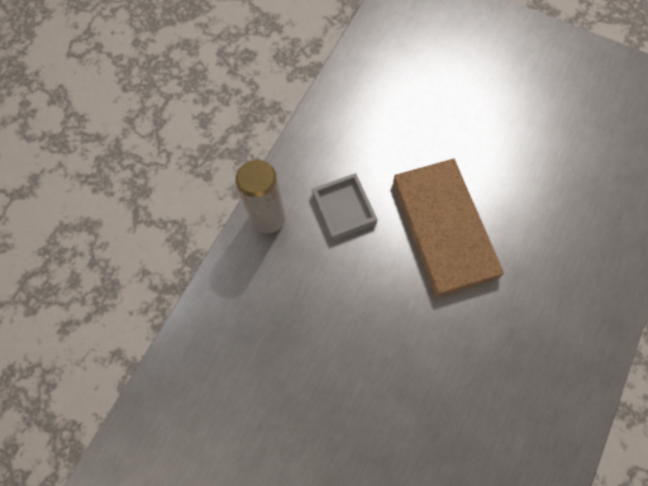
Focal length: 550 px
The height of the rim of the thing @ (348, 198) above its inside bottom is 0.012m.
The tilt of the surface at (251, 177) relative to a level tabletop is 0 deg.
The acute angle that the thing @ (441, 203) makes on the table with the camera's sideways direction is 73 deg.
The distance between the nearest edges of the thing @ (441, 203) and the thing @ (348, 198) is 0.044m.
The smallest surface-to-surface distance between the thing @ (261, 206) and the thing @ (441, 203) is 0.170m.
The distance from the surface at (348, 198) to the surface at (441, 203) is 0.137m.
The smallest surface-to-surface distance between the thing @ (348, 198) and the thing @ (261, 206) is 0.049m.
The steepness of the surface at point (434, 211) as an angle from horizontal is 0 deg.
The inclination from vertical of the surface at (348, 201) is 90 deg.
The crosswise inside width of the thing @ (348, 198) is 0.060m.
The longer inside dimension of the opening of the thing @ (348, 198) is 0.070m.
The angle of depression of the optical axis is 69 deg.
